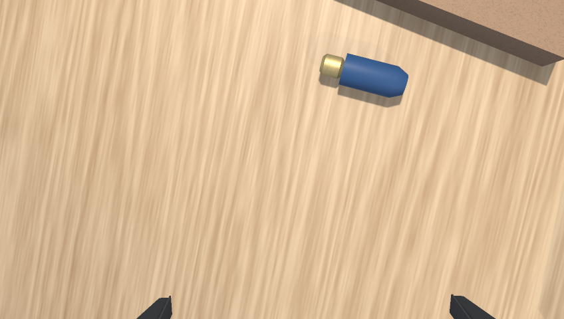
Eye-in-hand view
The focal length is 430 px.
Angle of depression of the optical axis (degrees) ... 83
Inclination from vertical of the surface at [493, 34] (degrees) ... 0
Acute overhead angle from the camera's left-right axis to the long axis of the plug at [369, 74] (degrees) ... 15
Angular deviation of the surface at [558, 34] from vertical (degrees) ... 73
